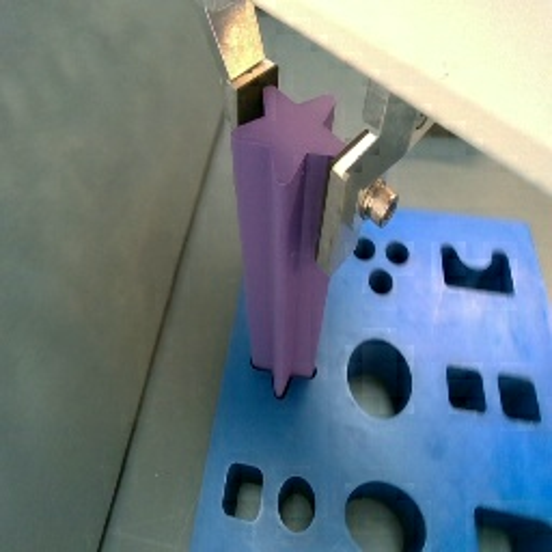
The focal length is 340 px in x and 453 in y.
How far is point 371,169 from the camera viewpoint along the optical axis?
0.366ft

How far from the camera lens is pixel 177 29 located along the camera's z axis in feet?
1.344

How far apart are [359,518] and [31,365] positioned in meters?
0.241

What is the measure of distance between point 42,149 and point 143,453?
20.0 centimetres

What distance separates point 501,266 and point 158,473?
0.986 feet

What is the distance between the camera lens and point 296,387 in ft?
0.761

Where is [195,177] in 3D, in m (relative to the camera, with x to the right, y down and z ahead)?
(-0.083, -0.085, 0.379)

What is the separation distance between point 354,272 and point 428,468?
0.115m

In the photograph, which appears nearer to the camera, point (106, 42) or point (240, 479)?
point (240, 479)

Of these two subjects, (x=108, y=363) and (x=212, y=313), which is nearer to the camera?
(x=108, y=363)

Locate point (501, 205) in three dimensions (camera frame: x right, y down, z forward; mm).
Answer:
(244, -57, 351)

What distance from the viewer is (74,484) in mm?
235

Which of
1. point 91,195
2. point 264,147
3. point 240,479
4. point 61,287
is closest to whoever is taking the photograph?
point 264,147

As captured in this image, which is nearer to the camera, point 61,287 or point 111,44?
point 61,287

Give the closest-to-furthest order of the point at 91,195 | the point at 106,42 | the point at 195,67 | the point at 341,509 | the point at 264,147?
1. the point at 264,147
2. the point at 341,509
3. the point at 91,195
4. the point at 106,42
5. the point at 195,67

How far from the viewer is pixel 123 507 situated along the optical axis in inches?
9.93

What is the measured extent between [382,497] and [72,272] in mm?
261

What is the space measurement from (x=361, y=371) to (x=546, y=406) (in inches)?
4.68

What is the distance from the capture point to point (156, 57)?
0.375 metres

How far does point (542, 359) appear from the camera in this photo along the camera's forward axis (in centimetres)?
22.8

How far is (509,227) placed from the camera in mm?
277

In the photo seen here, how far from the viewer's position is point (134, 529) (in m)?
0.246

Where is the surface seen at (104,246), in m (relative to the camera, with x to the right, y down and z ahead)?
(-0.141, -0.020, 0.288)
